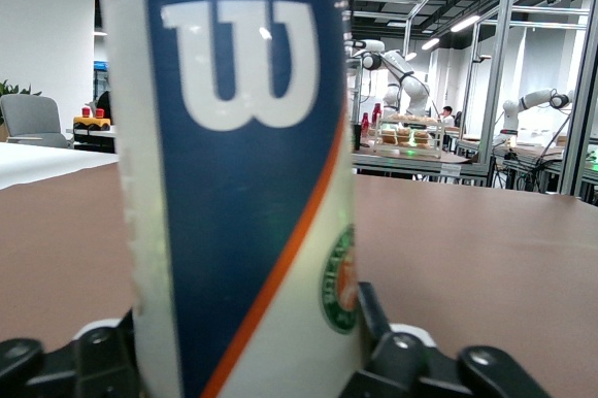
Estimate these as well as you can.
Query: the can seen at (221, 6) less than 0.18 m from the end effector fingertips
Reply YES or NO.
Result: YES
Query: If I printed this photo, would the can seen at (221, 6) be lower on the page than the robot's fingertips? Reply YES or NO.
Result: NO
